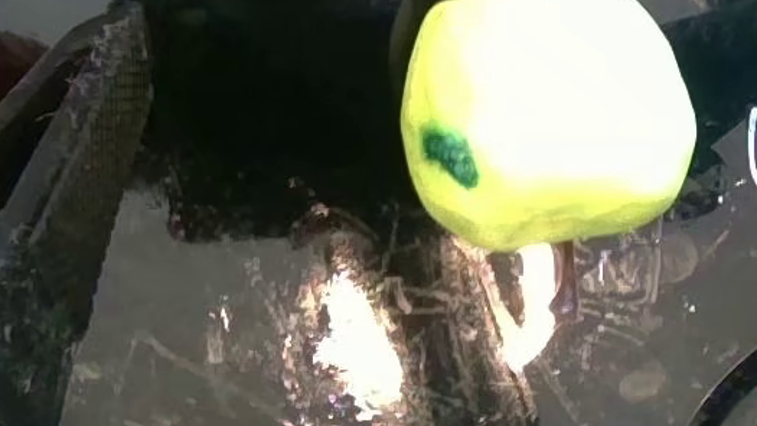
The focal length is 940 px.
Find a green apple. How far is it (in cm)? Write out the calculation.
Location: (545, 104)
Opposite edges: (402, 129), (685, 86)
Apparent span = √((685 − 402)² + (129 − 86)²) = 286 px
Real span ≈ 3.2 cm
Depth = focal length × real span ÷ apparent span = 940 × 3.2 ÷ 286 = 10.5 cm
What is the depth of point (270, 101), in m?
0.128
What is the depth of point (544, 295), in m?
0.140
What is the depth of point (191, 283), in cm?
13.4
